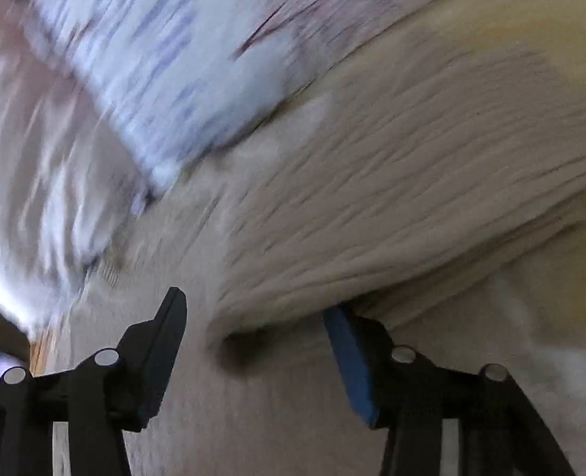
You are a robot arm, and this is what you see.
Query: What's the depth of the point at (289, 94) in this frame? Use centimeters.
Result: Its depth is about 24.8 centimeters.
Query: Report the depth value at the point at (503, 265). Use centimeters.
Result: I'd estimate 10.3 centimeters.
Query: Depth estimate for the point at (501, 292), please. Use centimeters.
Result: Its depth is about 10.0 centimeters.
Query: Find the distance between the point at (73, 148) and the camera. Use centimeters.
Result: Maybe 30.1 centimeters.
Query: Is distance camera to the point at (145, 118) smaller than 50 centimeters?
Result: yep
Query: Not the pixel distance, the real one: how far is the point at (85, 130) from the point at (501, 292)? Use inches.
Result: Around 15.3 inches, point to point.
